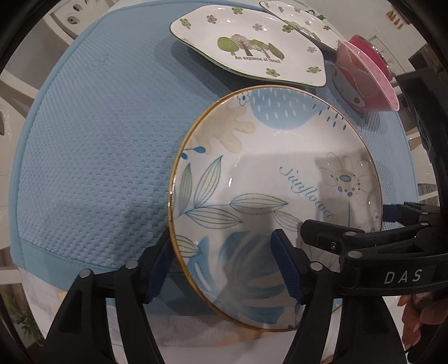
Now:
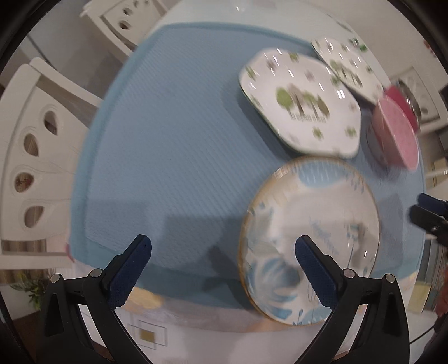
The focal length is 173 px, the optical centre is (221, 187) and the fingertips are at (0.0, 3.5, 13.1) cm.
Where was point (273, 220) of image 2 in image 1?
[226, 173]
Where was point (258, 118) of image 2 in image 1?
[194, 62]
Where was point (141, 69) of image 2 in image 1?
[79, 49]
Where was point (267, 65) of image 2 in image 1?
[207, 20]
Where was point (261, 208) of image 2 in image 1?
[200, 154]
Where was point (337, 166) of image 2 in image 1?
[303, 95]
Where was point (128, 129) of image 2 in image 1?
[56, 106]
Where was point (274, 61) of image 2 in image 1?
[215, 16]
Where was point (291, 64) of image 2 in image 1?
[235, 16]
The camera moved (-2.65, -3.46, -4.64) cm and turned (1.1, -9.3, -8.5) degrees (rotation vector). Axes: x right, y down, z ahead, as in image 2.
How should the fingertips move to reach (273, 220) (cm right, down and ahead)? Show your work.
Same point in image 1: (226, 173)
Lens distortion: small
Without the rotation = (226, 173) rotated by (-1.1, 9.3, 8.5) degrees = (256, 179)
Disparity in y = 179 - 220 = -41 px
Pixels from centre = 179 - 187 = -8 px
Depth = (focal length × move down - pixels from centre × move ahead) / disparity = (173 × (-3.46) - (-8) × (-4.64)) / (-41) = (-598.58 - 37.12) / (-41) = -635.7 / (-41) = 15.5 cm
Right of the camera ≈ 4.9 cm
Down from the camera ≈ 3.2 cm
Offset = (right, down, depth) - fingertips = (4.9, 3.2, 15.5) - (0.0, 3.5, 13.1) = (4.9, -0.3, 2.4) cm
Would the fingertips close on that exact spot? no
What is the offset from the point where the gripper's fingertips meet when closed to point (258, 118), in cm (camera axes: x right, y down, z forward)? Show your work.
Same point in image 1: (194, 62)
Lens distortion: too large to triangulate
Depth by eye ≈ 17.2 cm
Right of the camera ≈ 4.0 cm
Down from the camera ≈ -7.4 cm
Offset = (right, down, depth) - fingertips = (4.0, -7.4, 17.2) - (0.0, 3.5, 13.1) = (4.0, -10.9, 4.1) cm
Would the fingertips close on that exact spot? no
